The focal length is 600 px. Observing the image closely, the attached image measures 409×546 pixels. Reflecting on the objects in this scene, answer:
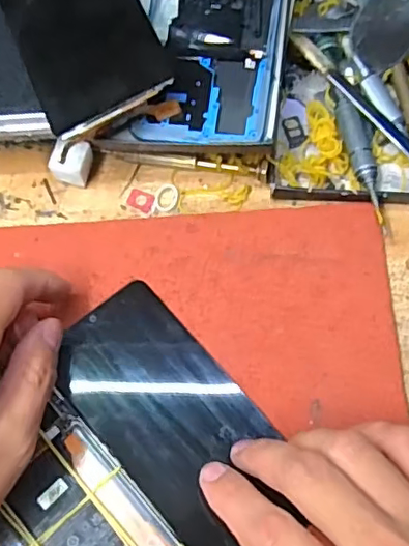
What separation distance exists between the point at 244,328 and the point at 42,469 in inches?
4.77

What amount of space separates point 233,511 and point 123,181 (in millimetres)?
194

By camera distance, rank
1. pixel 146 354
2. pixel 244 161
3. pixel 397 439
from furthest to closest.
1. pixel 244 161
2. pixel 146 354
3. pixel 397 439

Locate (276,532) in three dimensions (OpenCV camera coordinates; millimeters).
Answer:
(27, 97, 224)

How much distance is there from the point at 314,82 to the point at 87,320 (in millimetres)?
190

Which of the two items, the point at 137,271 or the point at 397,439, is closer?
the point at 397,439

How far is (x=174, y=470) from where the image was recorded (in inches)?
11.39

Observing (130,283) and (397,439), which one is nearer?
(397,439)

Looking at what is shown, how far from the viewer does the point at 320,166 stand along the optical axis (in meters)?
0.332

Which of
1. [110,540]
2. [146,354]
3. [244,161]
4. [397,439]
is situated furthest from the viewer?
[244,161]

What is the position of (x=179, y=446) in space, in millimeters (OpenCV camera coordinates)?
(-12, 84, 294)

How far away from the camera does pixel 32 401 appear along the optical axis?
0.261m

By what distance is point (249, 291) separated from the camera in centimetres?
32.0

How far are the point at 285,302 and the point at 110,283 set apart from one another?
0.310 ft

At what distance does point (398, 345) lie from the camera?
31.0cm

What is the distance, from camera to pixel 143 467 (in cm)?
28.9

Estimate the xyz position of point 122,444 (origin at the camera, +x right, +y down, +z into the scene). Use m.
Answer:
(-0.040, 0.083, 0.292)

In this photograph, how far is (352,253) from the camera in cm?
32.1

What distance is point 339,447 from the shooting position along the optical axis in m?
0.242

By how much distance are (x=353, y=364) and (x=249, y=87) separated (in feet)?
0.502

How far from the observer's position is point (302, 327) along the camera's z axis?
313 mm

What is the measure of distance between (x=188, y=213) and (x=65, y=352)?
103 millimetres

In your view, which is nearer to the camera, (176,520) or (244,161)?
(176,520)
